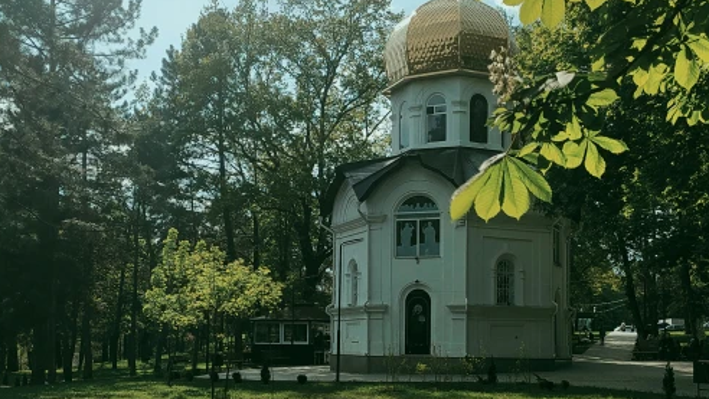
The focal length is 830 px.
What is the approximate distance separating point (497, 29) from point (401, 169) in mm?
7201

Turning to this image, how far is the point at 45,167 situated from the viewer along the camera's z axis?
16664 mm

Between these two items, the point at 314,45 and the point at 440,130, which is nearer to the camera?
the point at 440,130

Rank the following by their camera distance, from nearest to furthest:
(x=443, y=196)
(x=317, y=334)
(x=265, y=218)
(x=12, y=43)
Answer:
(x=12, y=43) → (x=443, y=196) → (x=317, y=334) → (x=265, y=218)

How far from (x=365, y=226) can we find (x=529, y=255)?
6265mm

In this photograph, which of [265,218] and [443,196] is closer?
[443,196]

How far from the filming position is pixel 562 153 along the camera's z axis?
362 centimetres

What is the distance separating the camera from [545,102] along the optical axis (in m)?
3.62

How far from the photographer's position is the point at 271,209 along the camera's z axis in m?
45.3

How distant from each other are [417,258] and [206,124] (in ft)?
60.0

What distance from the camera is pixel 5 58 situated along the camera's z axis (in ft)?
41.2

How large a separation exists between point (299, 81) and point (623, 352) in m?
23.5

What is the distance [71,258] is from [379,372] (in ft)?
43.9

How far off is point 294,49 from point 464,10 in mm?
13328

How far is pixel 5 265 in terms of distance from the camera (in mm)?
33272

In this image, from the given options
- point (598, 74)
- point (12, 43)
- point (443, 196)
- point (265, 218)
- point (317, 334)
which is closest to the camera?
point (598, 74)

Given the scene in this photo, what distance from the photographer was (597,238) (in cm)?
2825

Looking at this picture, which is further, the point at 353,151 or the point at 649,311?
the point at 649,311

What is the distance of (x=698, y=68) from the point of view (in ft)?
14.0

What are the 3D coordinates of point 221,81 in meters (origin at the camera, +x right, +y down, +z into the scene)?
(-7.01, -6.21, 43.68)

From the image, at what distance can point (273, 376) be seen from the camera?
2990 centimetres

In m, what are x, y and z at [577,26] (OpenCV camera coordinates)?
(6.22, -4.83, 23.28)

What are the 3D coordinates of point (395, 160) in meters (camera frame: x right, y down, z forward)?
(1.52, -1.44, 30.72)
